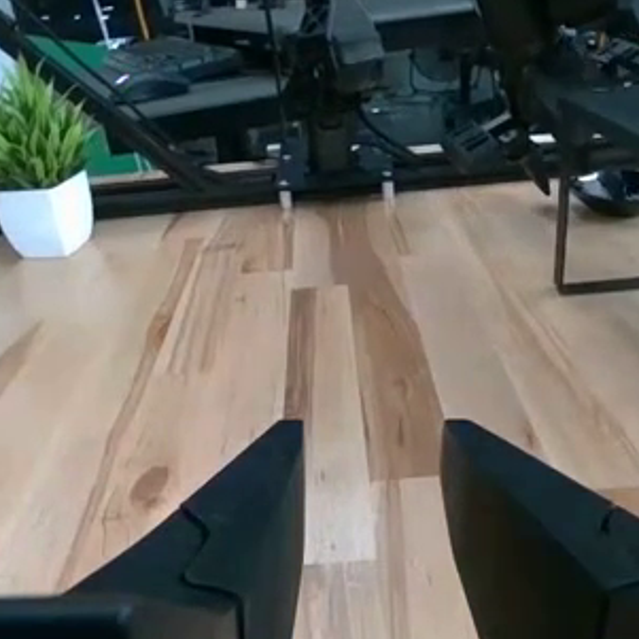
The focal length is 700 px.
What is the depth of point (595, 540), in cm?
6.8
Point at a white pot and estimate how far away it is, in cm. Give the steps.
Position in the image: (43, 215)
Edge pixels: (2, 230), (91, 209)
Apparent size = sqrt((91 - 2)**2 + (230 - 209)**2) = 91 px
True size ~ 8.1 cm
Distance = focal length * true size / apparent size = 700 * 8.1 / 91 = 62.3 cm
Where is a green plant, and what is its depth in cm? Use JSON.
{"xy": [32, 126], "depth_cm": 58.3}
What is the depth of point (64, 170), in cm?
61.5
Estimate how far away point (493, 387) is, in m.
0.401
